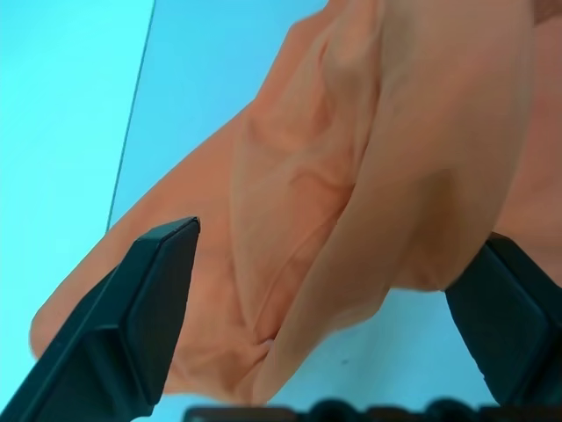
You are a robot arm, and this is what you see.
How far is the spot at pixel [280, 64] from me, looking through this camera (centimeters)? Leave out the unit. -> 21.0
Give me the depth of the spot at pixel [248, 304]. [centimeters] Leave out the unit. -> 15.6
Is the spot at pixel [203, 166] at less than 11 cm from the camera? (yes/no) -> no
